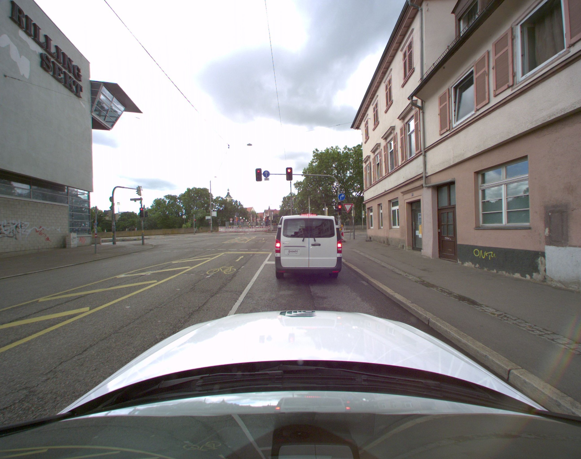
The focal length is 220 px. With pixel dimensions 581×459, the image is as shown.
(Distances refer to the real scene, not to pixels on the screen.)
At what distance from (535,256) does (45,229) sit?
82.7 ft

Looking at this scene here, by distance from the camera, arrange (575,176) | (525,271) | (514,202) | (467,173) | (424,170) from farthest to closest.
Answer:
1. (424,170)
2. (467,173)
3. (514,202)
4. (525,271)
5. (575,176)

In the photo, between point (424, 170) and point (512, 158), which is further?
point (424, 170)

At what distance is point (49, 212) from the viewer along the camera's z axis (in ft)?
50.9

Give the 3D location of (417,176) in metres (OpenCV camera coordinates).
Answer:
(5.70, -2.34, 10.05)

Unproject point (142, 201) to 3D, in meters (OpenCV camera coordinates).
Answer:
(-12.92, -2.25, 18.51)

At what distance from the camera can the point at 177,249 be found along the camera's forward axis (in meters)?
15.3

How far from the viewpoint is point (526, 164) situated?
17.9 feet

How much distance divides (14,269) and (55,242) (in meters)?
8.45

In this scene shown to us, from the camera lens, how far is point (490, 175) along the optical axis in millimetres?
6697

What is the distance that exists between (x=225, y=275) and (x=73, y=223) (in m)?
19.3

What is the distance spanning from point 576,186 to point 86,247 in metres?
26.5

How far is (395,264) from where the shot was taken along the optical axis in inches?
329

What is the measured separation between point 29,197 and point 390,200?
2347 centimetres

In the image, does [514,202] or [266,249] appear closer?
[514,202]

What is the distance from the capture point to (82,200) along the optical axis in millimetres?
18659

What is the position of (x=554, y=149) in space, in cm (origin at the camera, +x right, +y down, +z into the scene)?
(583, -174, 487)

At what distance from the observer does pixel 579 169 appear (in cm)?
446

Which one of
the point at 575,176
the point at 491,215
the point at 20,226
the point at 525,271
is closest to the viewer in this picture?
the point at 575,176

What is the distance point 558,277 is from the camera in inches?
191

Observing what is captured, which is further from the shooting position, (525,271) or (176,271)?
(176,271)

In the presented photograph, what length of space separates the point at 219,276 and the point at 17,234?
1595 cm

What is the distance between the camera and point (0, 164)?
11406 millimetres
